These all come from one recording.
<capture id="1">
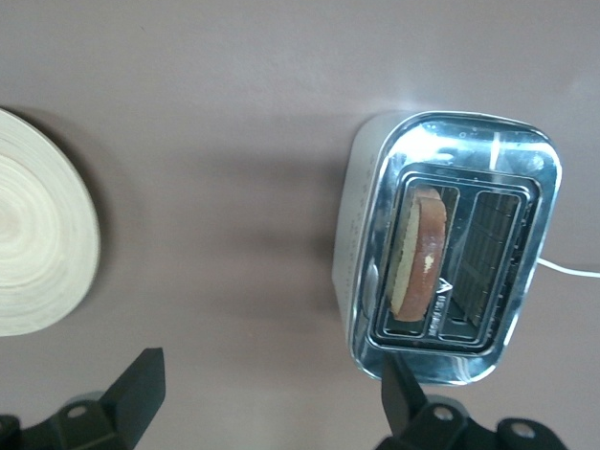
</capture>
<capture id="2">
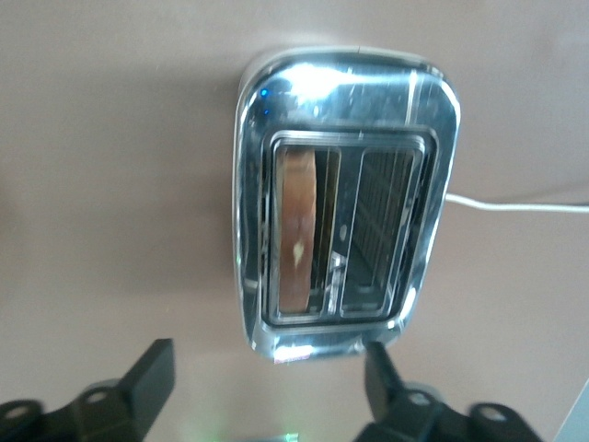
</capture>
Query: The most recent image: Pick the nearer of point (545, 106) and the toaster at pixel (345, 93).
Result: the toaster at pixel (345, 93)
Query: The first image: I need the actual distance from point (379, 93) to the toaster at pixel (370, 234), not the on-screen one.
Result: approximately 0.218 m
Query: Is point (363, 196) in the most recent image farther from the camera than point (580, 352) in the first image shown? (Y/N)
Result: N
